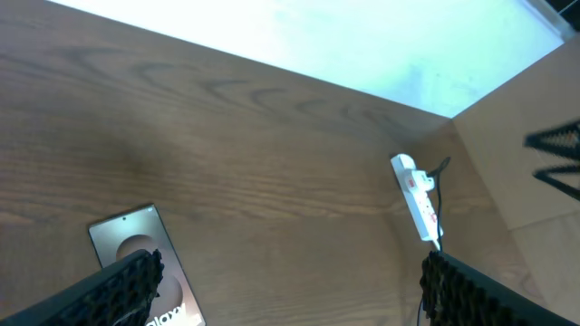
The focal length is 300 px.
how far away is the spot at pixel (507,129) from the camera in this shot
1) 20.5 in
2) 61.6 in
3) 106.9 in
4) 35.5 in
4

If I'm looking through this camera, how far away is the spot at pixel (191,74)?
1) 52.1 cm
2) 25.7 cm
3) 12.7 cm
1

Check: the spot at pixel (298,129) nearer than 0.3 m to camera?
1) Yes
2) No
2

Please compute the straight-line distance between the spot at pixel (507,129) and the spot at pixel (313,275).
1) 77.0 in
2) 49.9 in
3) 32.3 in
3

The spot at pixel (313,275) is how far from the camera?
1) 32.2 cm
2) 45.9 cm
2

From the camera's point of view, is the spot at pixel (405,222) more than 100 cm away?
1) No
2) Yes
1

